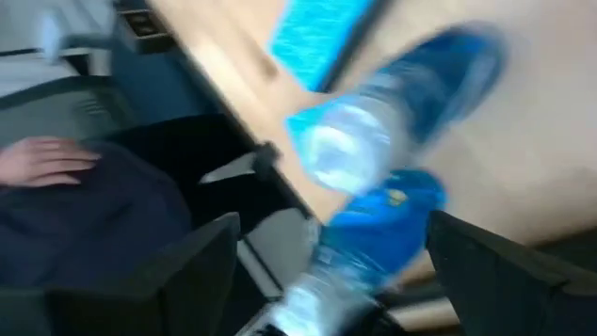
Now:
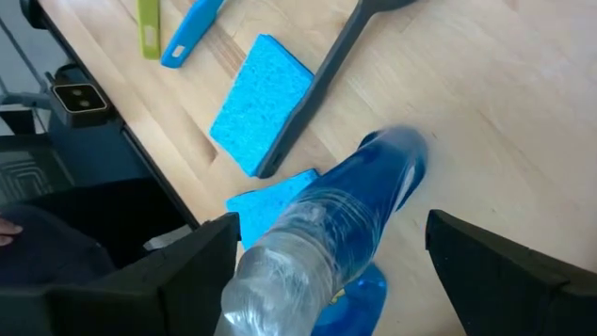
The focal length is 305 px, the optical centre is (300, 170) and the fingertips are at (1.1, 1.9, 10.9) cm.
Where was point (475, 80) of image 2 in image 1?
out of view
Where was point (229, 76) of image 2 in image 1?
out of view
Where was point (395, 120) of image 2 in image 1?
[473, 17]
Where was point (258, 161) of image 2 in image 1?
[320, 75]
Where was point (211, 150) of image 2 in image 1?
[270, 68]
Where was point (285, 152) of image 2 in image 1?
[347, 63]
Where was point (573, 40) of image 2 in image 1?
out of view
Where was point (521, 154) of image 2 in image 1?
out of view
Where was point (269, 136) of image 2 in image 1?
[331, 47]
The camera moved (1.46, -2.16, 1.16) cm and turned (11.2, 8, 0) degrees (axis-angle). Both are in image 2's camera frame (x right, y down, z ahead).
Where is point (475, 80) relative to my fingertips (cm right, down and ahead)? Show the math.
In image 1: out of view, so can't triangulate
Estimated depth ~ 17.2 cm
Right of the camera = (x - centre x) * depth / focal length = (475 - 300) * 17.2 / 305 = 9.9 cm
Down from the camera = (y - centre y) * depth / focal length = (80 - 170) * 17.2 / 305 = -5.1 cm
From the fingertips = (right, down, depth) - fingertips = (9.9, -5.1, 17.2) - (1.1, 1.9, 10.9) = (8.8, -7.0, 6.3) cm
If I closed now, would that point be between the fingertips? no
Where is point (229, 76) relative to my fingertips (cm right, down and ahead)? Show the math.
In image 1: out of view, so can't triangulate
Estimated depth ~ 26.5 cm
Right of the camera = (x - centre x) * depth / focal length = (229 - 300) * 26.5 / 305 = -6.2 cm
Down from the camera = (y - centre y) * depth / focal length = (76 - 170) * 26.5 / 305 = -8.2 cm
From the fingertips = (right, down, depth) - fingertips = (-6.2, -8.2, 26.5) - (1.1, 1.9, 10.9) = (-7.3, -10.1, 15.6) cm
If I closed now, would that point be between the fingertips? no
